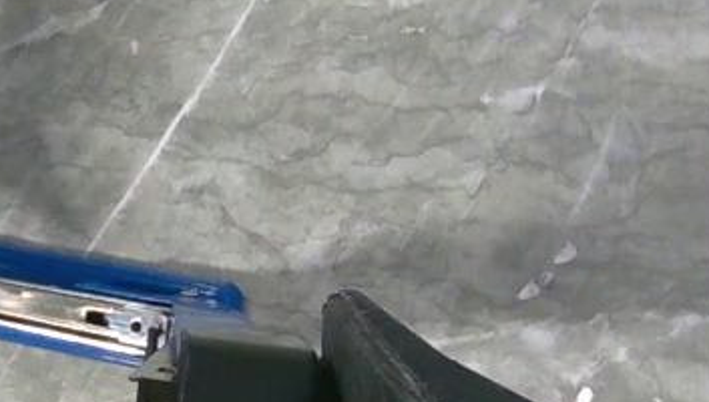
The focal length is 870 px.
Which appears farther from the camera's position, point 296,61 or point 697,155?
point 296,61

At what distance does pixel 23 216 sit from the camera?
32.0cm

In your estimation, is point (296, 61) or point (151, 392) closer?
point (151, 392)

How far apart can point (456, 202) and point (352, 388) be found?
5.72 inches

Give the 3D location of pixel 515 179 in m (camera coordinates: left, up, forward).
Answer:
(-0.043, 0.006, 0.256)

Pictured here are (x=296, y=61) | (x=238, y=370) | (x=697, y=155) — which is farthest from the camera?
(x=296, y=61)

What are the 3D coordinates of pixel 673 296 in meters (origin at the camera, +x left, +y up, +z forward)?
(-0.079, -0.024, 0.239)

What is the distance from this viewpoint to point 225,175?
0.290m

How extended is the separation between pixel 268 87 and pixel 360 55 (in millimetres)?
33

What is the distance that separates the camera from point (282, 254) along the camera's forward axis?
0.279m

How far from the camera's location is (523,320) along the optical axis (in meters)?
0.251

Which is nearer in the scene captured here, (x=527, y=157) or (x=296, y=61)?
(x=527, y=157)

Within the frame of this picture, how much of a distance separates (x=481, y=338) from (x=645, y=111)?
0.244ft

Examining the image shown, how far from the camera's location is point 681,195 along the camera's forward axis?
0.790 feet

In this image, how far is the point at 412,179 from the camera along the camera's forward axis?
10.49 inches

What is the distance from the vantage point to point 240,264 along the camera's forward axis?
284 millimetres

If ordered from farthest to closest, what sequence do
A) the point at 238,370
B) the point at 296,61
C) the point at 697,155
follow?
the point at 296,61 > the point at 697,155 > the point at 238,370

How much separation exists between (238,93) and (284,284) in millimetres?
66

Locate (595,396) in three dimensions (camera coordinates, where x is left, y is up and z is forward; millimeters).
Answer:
(-61, -51, 242)

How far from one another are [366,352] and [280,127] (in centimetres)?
18.1

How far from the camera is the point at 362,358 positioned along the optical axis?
111 millimetres

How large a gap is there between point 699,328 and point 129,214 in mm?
179

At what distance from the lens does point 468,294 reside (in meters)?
0.257
